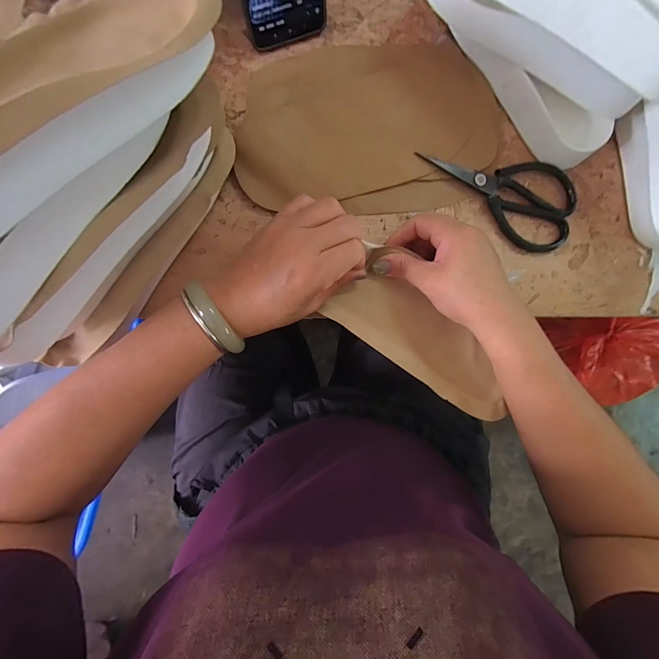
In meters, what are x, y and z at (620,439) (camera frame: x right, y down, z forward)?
(0.238, 0.090, 0.276)

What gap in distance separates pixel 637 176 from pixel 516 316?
232 mm

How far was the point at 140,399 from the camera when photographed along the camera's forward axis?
25.0 cm

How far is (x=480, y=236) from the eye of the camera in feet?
0.89

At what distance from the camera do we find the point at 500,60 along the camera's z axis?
0.33m

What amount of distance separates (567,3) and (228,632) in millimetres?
460

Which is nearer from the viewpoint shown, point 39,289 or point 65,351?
point 39,289

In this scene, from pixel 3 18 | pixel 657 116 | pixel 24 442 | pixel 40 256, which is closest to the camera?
pixel 40 256

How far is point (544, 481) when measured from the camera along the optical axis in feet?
0.99

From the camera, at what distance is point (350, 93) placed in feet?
1.08

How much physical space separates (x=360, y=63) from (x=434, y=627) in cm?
44.1

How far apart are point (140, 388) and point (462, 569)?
234 millimetres

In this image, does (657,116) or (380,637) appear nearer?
(380,637)

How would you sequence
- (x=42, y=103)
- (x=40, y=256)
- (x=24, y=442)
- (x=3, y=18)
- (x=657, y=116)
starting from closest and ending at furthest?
(x=42, y=103) → (x=40, y=256) → (x=24, y=442) → (x=3, y=18) → (x=657, y=116)

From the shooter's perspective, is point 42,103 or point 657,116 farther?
point 657,116

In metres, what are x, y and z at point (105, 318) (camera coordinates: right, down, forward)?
(-0.183, -0.009, 0.276)

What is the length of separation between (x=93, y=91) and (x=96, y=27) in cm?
8.2

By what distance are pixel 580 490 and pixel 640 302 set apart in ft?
0.74

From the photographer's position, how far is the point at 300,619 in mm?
164

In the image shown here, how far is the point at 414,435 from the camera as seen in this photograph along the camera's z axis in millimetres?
408

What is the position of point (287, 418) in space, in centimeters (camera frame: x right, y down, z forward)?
(-5.2, 11.0, 41.7)

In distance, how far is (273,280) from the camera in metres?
0.24

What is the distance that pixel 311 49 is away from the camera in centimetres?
33.8
